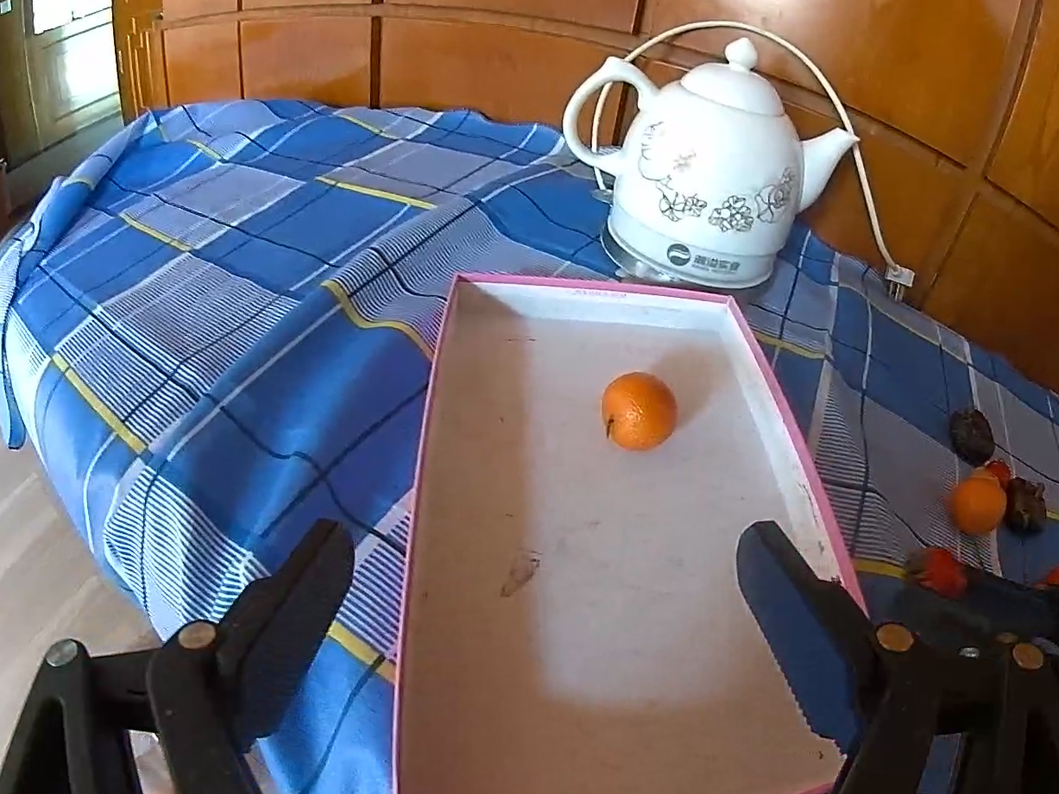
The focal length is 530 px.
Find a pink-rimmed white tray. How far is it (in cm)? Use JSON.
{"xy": [593, 688], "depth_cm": 18.1}
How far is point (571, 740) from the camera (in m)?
0.16
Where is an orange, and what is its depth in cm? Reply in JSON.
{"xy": [636, 403], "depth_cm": 25.4}
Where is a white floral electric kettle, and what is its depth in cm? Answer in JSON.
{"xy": [713, 170], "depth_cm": 33.5}
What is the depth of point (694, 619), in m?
0.21
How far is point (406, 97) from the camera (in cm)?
66.3
